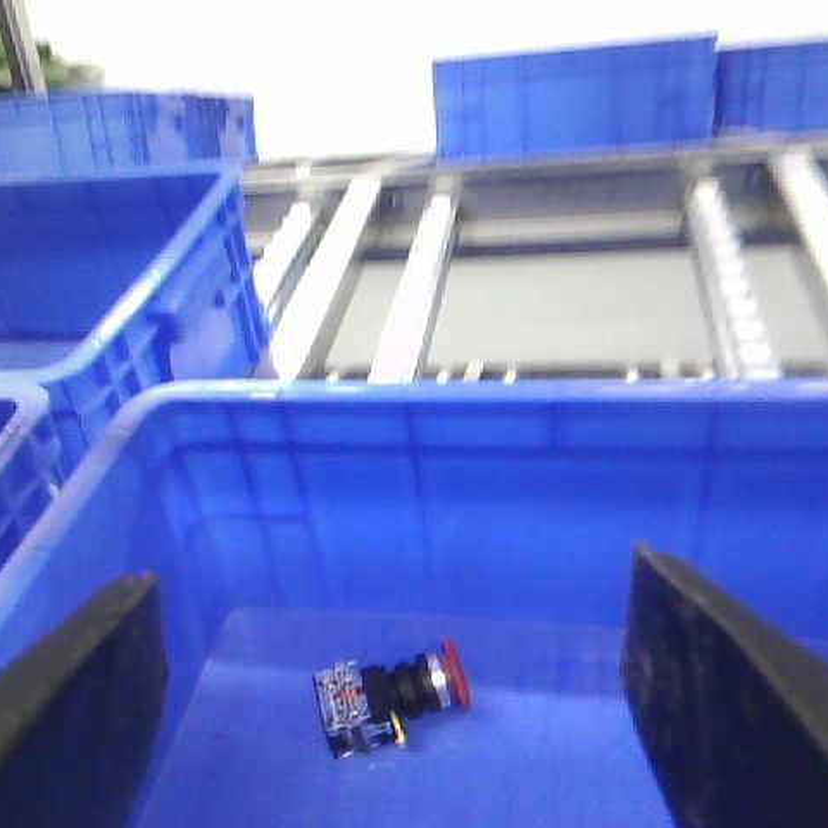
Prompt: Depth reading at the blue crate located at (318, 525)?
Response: 469 millimeters

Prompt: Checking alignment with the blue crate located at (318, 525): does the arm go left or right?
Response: Left

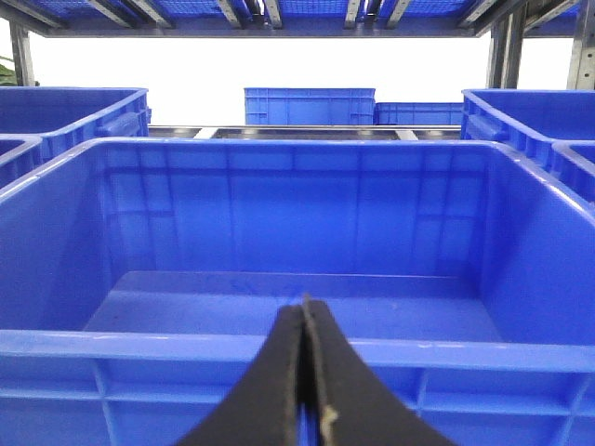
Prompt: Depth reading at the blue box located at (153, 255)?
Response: 530 millimeters

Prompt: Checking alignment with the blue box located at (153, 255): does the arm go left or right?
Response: Left

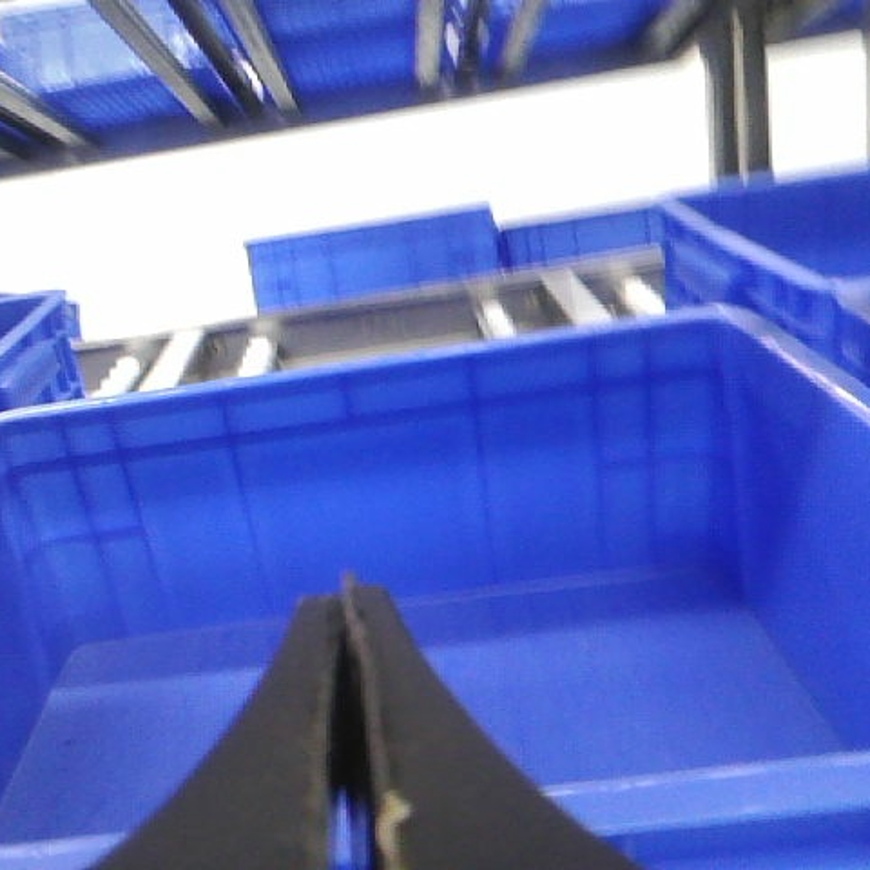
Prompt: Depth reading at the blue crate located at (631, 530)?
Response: 524 millimeters

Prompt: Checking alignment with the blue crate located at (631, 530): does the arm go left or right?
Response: Right

